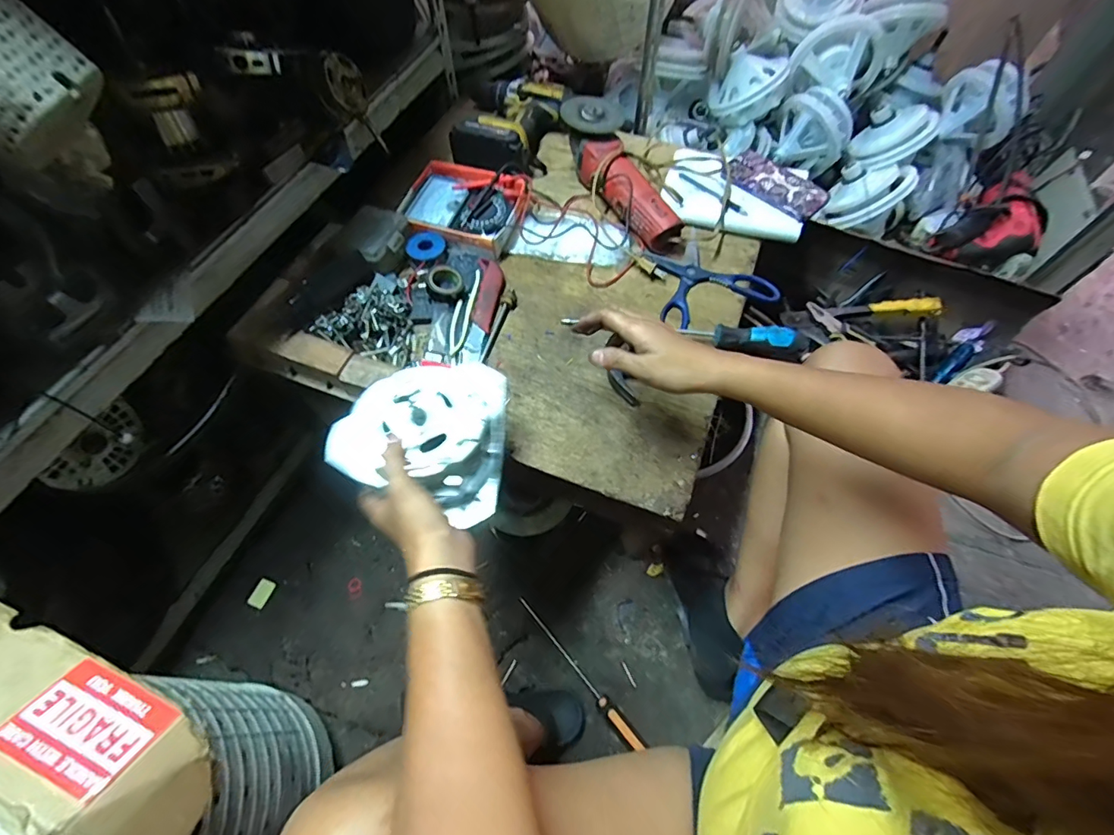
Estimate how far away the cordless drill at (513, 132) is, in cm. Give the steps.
Edge pixels: (452, 126), (558, 126)
Physical span across the view ≈ 17.8 cm
Span in the image = 558 - 452 = 106 px
Focal length ≈ 480 px
Distance = focal length · physical span / span in the image = 480 · 17.8 / 106 = 80.6 cm
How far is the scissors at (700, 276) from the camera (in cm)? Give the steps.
Edge pixels: (659, 318), (775, 286)
Physical span across the view ≈ 16.8 cm
Span in the image = √((775 - 659)² + (318 - 286)²) = 120 px
Distance = focal length · physical span / span in the image = 480 · 16.8 / 120 = 67.2 cm
